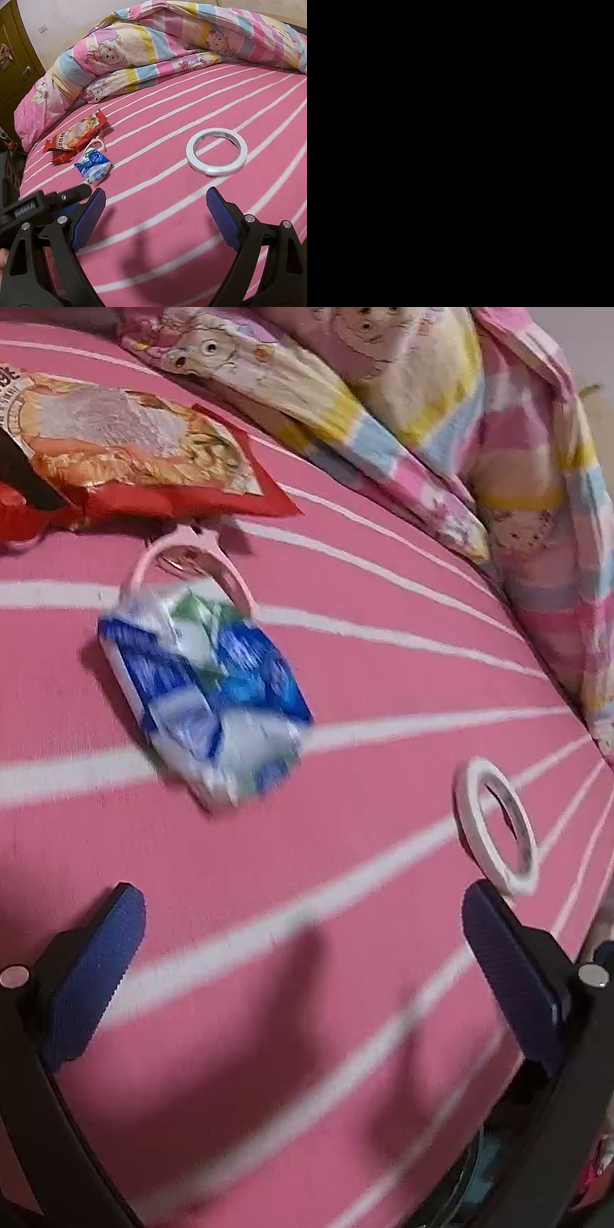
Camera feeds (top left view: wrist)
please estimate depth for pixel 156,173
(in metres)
0.233 metres, roughly.
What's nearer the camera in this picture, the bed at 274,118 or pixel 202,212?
Closer: pixel 202,212
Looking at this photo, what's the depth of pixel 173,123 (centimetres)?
30.2 centimetres, roughly.
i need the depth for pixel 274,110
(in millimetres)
About 243 millimetres.
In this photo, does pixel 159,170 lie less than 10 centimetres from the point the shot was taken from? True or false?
false
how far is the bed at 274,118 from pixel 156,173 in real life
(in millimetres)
It comes to 279 millimetres.
